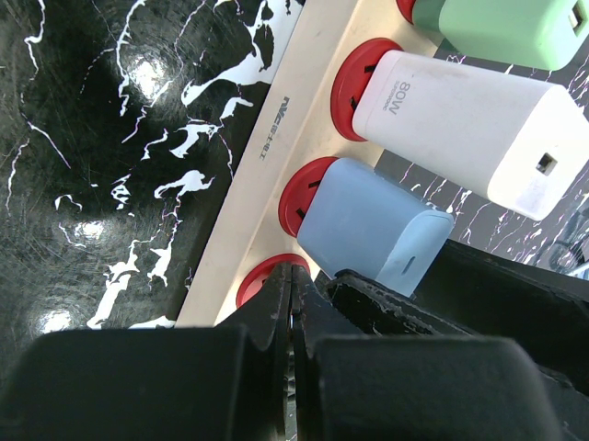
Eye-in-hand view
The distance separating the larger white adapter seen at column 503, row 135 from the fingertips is 9.1 centimeters.
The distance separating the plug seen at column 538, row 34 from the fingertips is 11.1 centimeters.
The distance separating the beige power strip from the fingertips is 2.4 centimeters.
